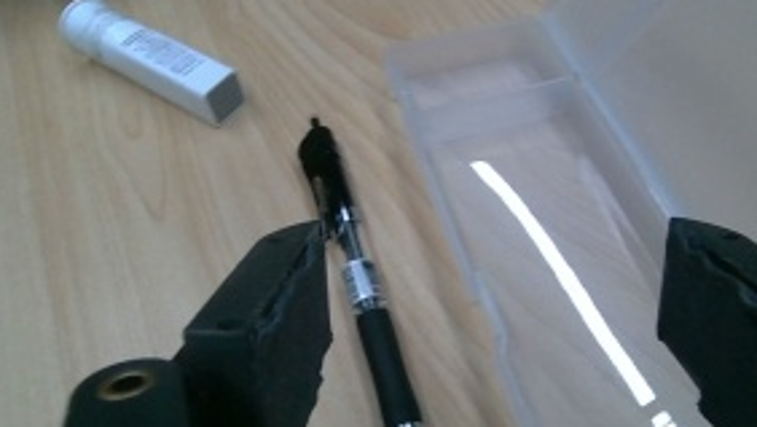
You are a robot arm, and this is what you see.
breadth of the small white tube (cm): 2
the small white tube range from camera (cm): 24
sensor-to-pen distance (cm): 22
